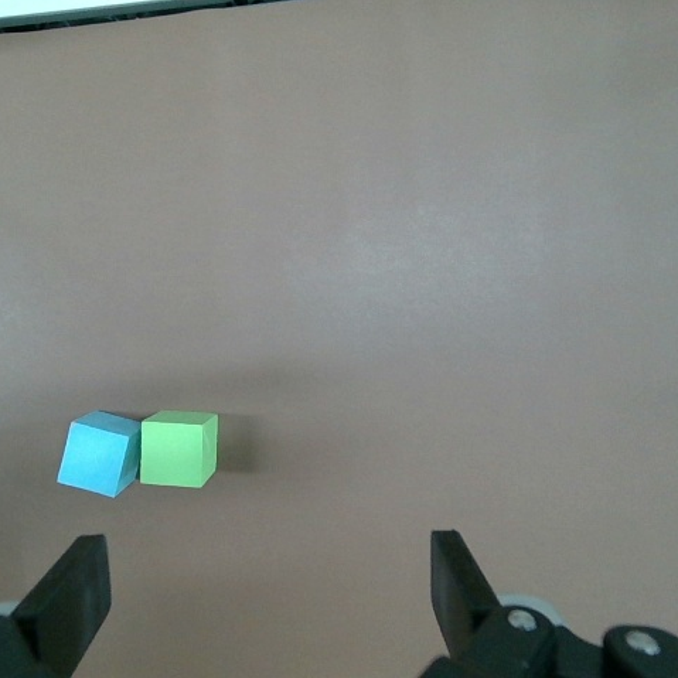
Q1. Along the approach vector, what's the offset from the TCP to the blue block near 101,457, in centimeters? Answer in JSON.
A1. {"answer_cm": 34.9}

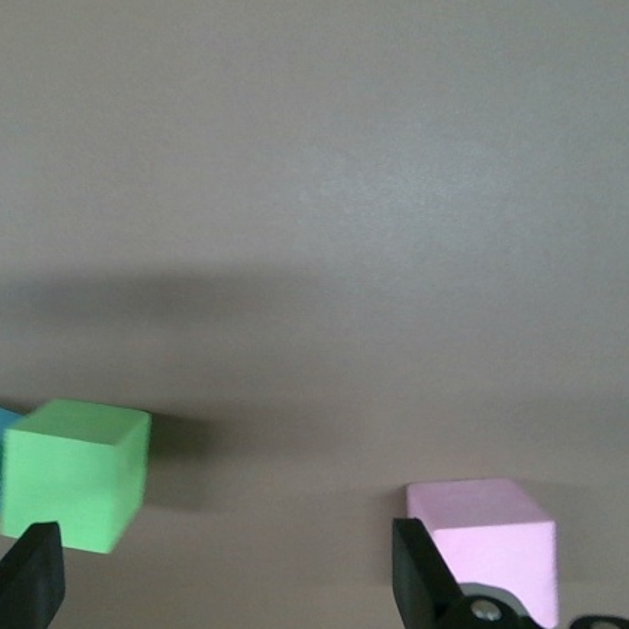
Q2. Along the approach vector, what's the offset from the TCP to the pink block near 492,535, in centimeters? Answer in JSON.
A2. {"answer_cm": 11.7}

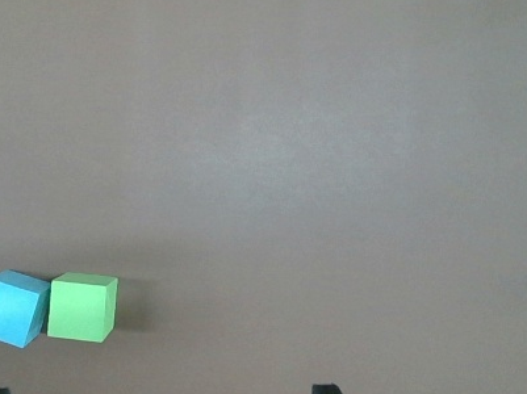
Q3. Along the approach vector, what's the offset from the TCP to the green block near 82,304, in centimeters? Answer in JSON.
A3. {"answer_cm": 36.5}

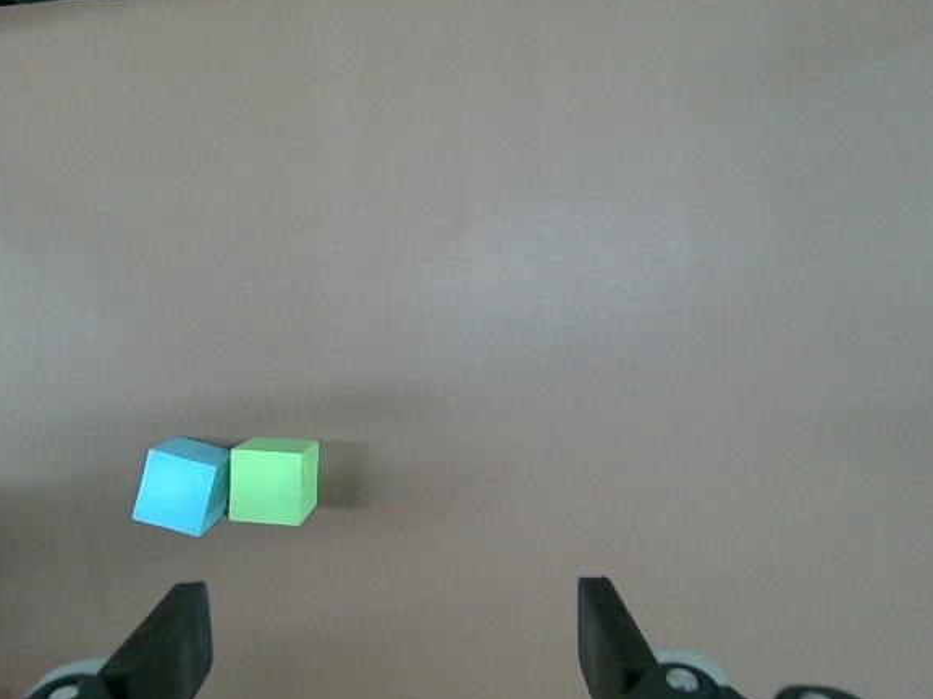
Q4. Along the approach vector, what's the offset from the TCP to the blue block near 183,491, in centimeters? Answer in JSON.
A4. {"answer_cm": 34.5}

